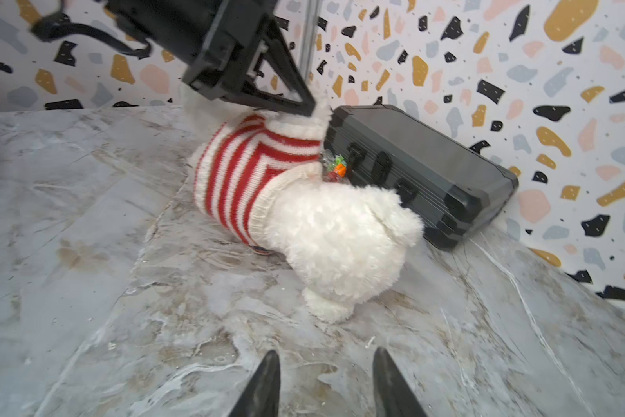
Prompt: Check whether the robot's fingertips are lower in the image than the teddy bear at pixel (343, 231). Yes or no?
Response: yes

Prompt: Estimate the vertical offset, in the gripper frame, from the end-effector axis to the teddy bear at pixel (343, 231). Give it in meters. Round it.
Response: 0.04 m down

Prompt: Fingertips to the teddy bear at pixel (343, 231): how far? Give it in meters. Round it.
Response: approximately 0.15 m

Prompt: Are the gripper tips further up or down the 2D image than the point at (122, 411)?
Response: up

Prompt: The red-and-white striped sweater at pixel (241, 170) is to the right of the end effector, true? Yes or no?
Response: no

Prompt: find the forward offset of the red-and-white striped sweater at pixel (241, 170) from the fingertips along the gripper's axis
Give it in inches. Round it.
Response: approximately 7 in

